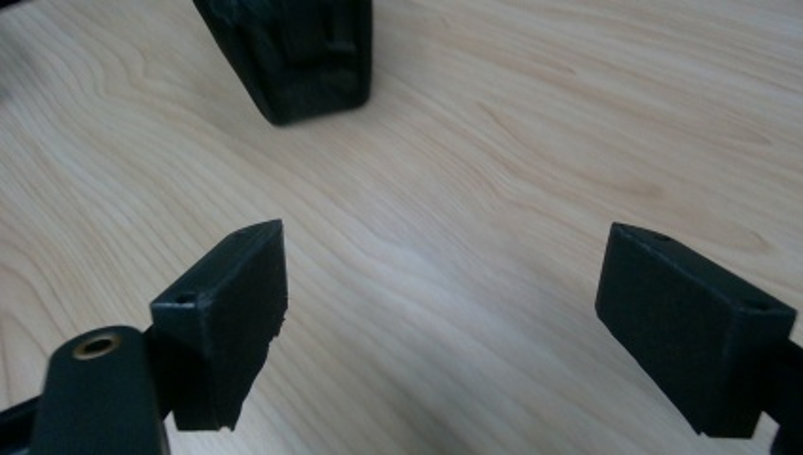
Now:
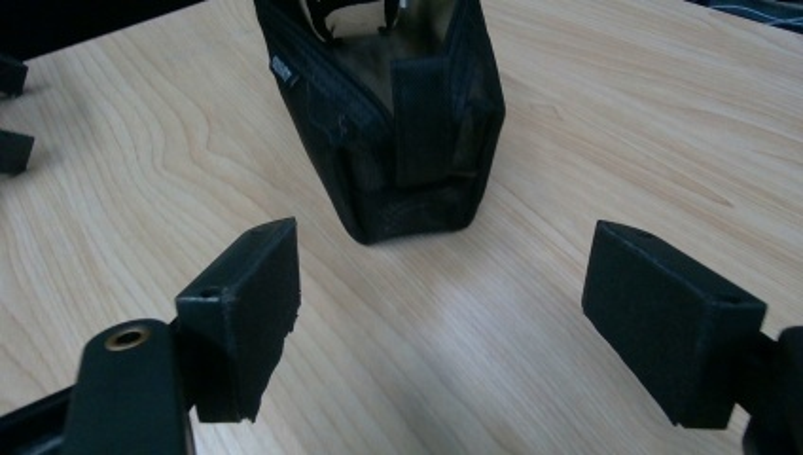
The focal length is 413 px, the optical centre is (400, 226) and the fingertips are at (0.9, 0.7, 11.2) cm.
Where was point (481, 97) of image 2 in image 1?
out of view
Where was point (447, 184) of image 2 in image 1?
[335, 61]
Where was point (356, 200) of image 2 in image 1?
[264, 82]
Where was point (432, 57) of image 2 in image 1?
out of view
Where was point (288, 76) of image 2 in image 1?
out of view
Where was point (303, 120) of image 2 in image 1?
[208, 13]
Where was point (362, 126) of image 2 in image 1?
[252, 8]
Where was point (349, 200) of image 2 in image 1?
[257, 82]
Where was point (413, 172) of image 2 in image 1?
[297, 43]
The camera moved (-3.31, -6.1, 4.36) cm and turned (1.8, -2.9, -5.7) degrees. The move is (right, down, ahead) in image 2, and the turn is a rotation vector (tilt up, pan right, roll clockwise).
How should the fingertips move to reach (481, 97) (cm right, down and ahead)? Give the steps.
Same point in image 1: out of view, so can't triangulate
Estimated depth ≈ 14.2 cm
Right of the camera = (x - centre x) · depth / focal length = (481 - 400) · 14.2 / 413 = 2.8 cm
Down from the camera = (y - centre y) · depth / focal length = (97 - 226) · 14.2 / 413 = -4.4 cm
Offset = (right, down, depth) - fingertips = (2.8, -4.4, 14.2) - (0.9, 0.7, 11.2) = (1.9, -5.1, 3.0) cm
Is that point where the fingertips would close? no
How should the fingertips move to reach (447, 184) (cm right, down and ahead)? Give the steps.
Same point in image 1: (335, 61)
Lens distortion: small
With the camera's turn undone = (335, 61) rotated by (-1.8, 2.9, 5.7) degrees = (373, 72)
Disparity in y = 72 - 184 = -112 px
Pixels from centre = 72 - 226 = -154 px
Depth = (focal length · move down - pixels from centre · move ahead) / disparity = (413 · (-6.1) - (-154) · 4.36) / (-112) = (-2519.3 - (-671.44)) / (-112) = -1847.86 / (-112) = 16.5 cm
Right of the camera = (x - centre x) · depth / focal length = (447 - 400) · 16.5 / 413 = 1.9 cm
Down from the camera = (y - centre y) · depth / focal length = (184 - 226) · 16.5 / 413 = -1.7 cm
Offset = (right, down, depth) - fingertips = (1.9, -1.7, 16.5) - (0.9, 0.7, 11.2) = (1.0, -2.4, 5.3) cm
Is that point where the fingertips would close? no
